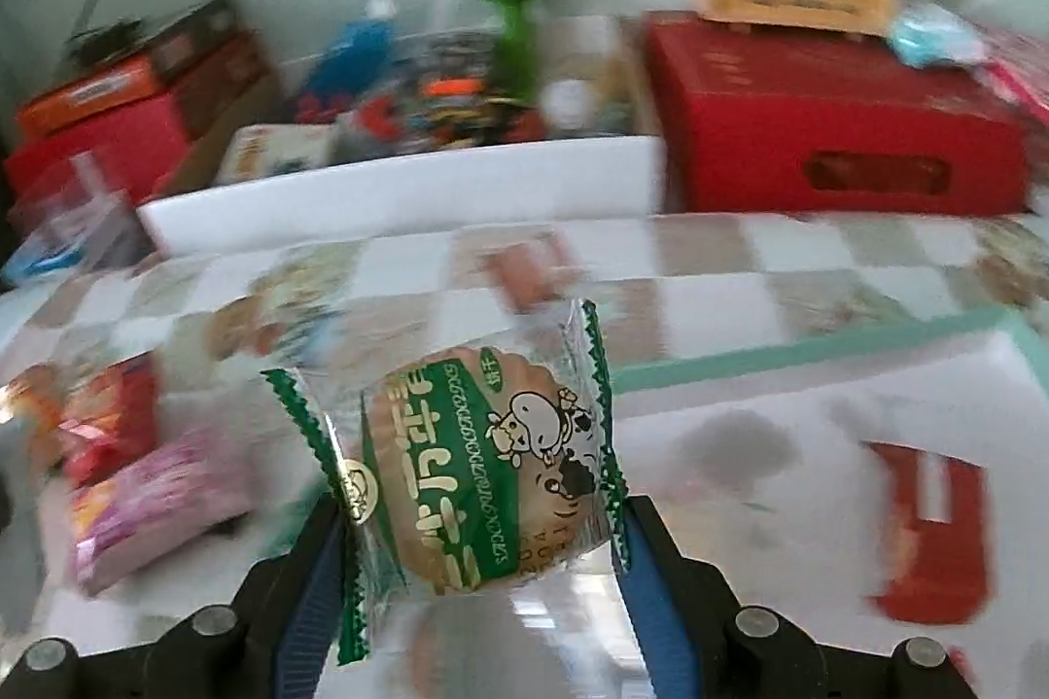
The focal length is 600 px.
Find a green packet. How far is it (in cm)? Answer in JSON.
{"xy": [475, 468], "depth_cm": 10.7}
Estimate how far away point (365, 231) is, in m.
0.42
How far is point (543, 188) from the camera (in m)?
0.39
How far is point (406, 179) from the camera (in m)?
0.40
